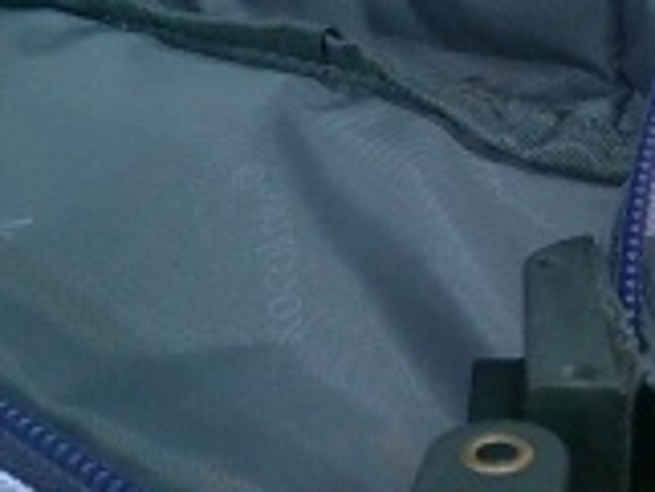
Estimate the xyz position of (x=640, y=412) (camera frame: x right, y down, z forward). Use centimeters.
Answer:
(2.8, 1.5, 7.7)

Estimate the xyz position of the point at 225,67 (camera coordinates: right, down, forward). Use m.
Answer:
(-0.018, -0.033, 0.172)

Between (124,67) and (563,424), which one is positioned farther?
(124,67)

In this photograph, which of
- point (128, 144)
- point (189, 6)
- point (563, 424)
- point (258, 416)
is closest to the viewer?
point (563, 424)

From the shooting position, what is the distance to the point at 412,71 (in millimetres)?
160

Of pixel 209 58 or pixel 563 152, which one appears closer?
pixel 563 152

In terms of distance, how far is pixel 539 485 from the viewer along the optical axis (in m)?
0.064

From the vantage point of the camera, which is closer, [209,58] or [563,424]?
[563,424]

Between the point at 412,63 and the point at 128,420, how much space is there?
0.274ft

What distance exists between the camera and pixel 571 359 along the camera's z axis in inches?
3.02

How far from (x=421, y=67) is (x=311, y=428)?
0.264 feet

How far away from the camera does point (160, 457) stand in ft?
0.345

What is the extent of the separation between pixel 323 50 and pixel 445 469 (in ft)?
0.373

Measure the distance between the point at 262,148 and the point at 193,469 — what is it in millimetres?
63

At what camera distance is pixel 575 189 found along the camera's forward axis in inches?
5.09

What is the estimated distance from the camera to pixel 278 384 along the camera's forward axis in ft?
0.365

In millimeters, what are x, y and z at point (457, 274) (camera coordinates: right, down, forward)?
(18, 4, 119)

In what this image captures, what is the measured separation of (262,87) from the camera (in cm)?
16.5

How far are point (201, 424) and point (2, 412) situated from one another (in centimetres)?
2.2

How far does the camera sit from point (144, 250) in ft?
0.452

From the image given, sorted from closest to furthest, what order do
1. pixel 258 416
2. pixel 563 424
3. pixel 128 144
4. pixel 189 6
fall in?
pixel 563 424
pixel 258 416
pixel 128 144
pixel 189 6

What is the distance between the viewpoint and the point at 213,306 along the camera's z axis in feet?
0.411

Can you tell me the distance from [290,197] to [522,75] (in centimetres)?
4.7
